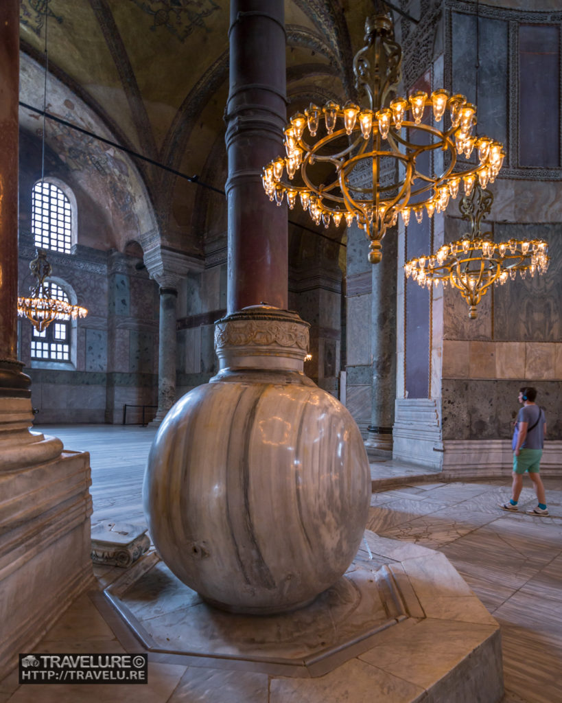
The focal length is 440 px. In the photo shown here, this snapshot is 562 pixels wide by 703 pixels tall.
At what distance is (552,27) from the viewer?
752cm

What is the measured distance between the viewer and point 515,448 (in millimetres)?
4938

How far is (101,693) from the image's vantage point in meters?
1.25

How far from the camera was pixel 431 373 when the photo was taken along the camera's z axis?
23.6ft

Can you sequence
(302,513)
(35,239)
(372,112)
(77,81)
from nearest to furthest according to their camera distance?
(302,513)
(372,112)
(77,81)
(35,239)

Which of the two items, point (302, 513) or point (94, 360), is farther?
point (94, 360)

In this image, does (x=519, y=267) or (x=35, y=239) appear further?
(x=35, y=239)

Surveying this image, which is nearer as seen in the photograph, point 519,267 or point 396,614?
point 396,614

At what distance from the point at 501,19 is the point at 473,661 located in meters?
9.50

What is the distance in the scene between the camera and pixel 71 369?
1683 centimetres

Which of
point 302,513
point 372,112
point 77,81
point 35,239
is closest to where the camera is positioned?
point 302,513

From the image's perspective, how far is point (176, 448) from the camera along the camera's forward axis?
160 centimetres

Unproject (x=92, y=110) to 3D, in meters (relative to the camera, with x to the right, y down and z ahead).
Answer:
(-5.93, -7.59, 13.83)

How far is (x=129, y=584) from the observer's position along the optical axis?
1993mm

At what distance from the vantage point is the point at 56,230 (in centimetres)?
1702

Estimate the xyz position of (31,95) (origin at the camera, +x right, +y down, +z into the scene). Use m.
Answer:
(-7.94, -8.15, 13.98)

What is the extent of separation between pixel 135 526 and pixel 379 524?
2.58 metres

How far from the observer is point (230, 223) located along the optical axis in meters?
5.32

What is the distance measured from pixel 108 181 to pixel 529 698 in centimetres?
1803

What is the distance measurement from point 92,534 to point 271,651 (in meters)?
1.42

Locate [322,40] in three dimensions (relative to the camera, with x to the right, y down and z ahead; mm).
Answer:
(989, -7354, 10359)

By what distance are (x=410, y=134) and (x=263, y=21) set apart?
3.81 metres

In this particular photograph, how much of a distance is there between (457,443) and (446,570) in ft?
16.9
